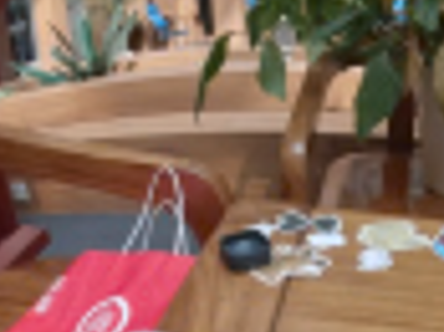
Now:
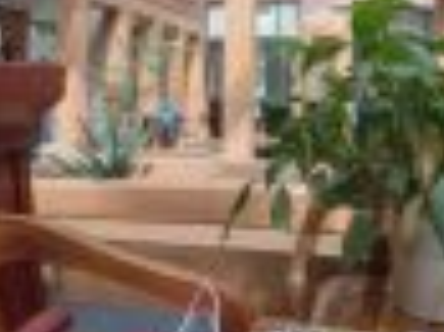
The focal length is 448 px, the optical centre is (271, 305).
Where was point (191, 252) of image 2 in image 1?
[177, 142]
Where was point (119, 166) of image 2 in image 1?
[98, 66]
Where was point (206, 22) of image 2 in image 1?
out of view
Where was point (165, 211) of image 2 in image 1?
[147, 104]
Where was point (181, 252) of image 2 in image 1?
[164, 143]
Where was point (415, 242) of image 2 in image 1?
out of view
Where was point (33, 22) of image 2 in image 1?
out of view
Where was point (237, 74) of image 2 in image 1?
out of view
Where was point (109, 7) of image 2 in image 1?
out of view
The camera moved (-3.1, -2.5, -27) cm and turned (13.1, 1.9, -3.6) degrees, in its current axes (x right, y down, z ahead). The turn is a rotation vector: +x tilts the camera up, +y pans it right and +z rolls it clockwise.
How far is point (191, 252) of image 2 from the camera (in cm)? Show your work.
In image 1: (177, 142)
Lens distortion: too large to triangulate
Depth ≈ 183.0 cm
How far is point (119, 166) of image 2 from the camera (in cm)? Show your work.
In image 1: (98, 66)
Lens distortion: too large to triangulate
Depth ≈ 281.8 cm
